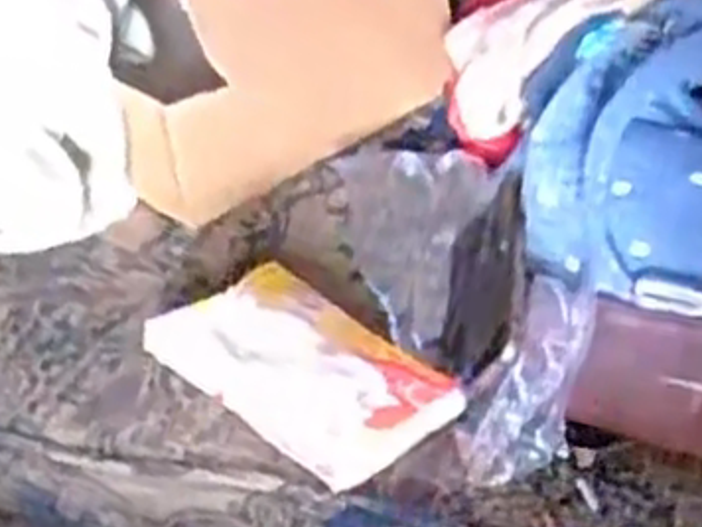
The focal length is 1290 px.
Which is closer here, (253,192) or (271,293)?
(271,293)

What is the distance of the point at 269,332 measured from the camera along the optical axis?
0.71 meters

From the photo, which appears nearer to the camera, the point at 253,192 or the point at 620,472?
the point at 620,472

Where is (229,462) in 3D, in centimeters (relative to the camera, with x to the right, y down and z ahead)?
(-6.8, 11.3, 73.3)

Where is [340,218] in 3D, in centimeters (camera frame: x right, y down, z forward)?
(-0.7, -3.0, 88.3)

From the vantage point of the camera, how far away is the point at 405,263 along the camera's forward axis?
2.790 feet

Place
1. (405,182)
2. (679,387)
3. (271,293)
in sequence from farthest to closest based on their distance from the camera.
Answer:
1. (405,182)
2. (271,293)
3. (679,387)

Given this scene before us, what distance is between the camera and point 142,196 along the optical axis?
2.965ft

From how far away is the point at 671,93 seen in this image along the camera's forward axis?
2.466ft

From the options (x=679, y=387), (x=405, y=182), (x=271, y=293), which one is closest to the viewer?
(x=679, y=387)

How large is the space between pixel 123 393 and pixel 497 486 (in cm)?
23.7

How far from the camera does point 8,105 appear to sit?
0.86 metres

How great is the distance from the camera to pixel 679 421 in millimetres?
693

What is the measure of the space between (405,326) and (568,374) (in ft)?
0.45

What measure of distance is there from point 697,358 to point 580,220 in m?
0.12

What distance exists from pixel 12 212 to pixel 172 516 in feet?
0.85

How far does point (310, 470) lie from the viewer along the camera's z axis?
28.13 inches

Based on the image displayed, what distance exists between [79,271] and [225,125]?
138 millimetres

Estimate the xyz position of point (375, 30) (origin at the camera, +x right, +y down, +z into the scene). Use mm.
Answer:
(18, -159, 899)

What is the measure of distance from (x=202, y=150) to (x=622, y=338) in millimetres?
326

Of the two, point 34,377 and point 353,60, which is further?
point 353,60

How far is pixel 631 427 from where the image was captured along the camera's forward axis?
704 millimetres

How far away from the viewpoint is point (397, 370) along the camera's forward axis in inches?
28.59
